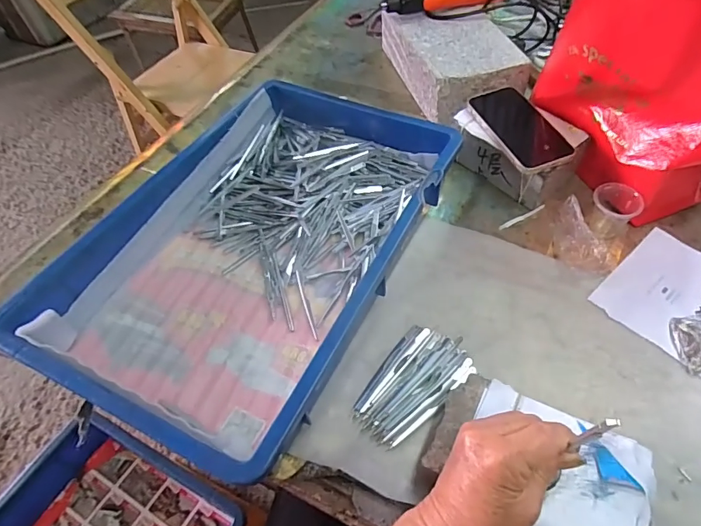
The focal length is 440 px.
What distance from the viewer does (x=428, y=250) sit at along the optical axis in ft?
1.639

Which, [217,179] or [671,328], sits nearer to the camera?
[671,328]

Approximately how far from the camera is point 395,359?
425 mm

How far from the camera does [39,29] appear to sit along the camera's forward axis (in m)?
1.543

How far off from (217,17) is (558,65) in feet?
3.575

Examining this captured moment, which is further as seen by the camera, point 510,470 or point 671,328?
point 671,328

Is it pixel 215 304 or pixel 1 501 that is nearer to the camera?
pixel 215 304

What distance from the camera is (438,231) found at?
1.684ft

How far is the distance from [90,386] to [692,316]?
55.3 centimetres

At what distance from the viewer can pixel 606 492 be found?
0.998ft

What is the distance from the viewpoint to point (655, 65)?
0.376m

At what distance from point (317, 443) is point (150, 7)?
1.398m

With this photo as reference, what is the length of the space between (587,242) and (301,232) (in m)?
0.325

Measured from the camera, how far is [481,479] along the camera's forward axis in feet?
0.833

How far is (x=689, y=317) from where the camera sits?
41.9cm

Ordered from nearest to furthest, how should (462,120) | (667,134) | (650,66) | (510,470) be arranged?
(510,470) → (650,66) → (667,134) → (462,120)

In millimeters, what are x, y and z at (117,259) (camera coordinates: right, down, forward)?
(-239, -3, 482)

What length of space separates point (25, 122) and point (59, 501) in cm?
121.6

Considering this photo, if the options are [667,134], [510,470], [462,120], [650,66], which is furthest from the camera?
[462,120]

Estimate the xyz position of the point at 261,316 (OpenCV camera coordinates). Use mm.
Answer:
(-90, 55, 466)

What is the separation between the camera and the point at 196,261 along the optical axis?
0.508 metres

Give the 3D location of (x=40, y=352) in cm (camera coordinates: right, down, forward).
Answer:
(-24.6, 7.2, 38.0)

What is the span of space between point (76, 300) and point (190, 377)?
132 mm
